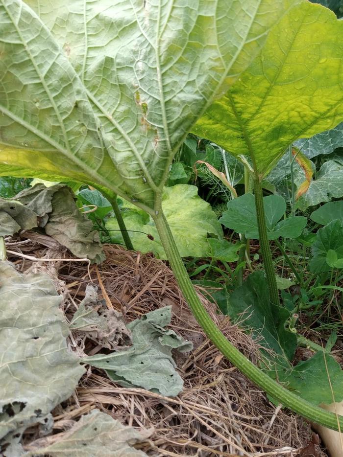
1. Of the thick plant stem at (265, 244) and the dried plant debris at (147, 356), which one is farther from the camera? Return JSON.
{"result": "thick plant stem"}
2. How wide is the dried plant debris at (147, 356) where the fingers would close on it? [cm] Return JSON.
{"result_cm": 8.9}
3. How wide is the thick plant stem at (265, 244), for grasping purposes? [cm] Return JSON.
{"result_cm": 1.4}
